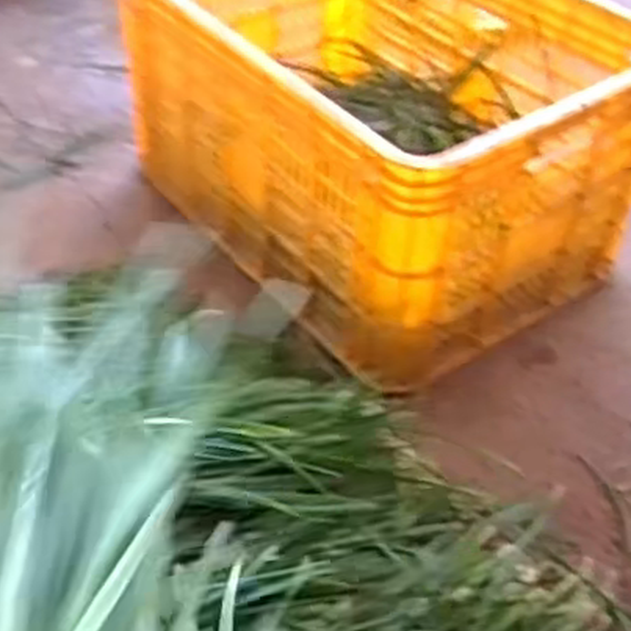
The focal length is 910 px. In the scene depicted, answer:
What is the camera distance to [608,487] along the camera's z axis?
0.887m

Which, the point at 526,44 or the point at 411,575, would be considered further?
the point at 526,44

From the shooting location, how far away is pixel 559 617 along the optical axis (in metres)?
0.768

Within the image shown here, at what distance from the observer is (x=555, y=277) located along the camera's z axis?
104.4 cm

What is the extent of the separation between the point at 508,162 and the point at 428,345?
219 mm

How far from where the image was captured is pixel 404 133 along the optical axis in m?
1.022

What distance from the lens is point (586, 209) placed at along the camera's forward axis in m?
1.000

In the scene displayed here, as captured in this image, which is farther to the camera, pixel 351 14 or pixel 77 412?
pixel 351 14

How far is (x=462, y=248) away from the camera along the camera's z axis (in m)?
0.895

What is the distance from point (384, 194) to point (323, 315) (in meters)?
0.261

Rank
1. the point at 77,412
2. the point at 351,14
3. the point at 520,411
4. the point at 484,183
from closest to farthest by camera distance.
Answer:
the point at 77,412
the point at 484,183
the point at 520,411
the point at 351,14

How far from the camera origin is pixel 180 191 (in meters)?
1.170

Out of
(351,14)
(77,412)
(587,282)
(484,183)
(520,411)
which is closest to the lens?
(77,412)

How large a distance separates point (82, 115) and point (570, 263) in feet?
2.386

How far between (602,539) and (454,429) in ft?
0.779

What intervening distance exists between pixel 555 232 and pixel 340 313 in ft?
0.812

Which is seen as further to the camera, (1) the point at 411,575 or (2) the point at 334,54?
(2) the point at 334,54

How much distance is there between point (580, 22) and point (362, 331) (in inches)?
17.06

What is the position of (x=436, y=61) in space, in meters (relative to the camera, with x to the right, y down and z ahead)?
(0.161, -0.339, 1.214)

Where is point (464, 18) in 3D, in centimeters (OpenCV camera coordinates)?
(18.9, -37.8, 115.6)

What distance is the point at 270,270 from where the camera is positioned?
3.554 ft

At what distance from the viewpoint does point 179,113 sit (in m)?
1.107

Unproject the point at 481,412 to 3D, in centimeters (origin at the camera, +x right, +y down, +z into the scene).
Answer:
(18.8, 11.0, 104.3)
